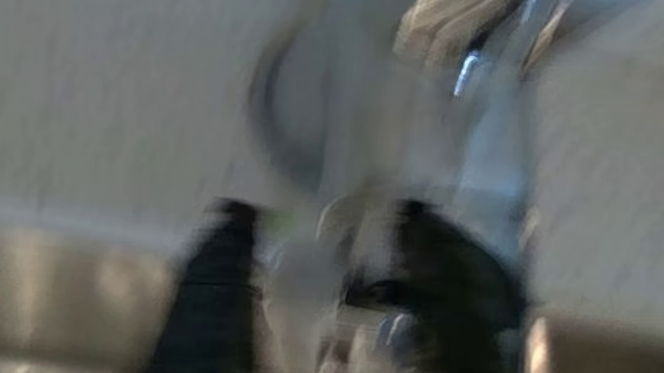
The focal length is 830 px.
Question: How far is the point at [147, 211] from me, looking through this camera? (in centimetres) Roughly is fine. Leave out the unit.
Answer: 21

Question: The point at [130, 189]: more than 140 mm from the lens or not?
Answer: Yes

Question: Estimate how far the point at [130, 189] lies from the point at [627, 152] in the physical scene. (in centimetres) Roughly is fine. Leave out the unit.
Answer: 16

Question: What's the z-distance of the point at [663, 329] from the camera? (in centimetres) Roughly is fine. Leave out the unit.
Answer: 27

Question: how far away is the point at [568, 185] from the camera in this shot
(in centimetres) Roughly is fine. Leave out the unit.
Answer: 26

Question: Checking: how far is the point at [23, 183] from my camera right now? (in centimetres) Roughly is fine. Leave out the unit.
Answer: 20

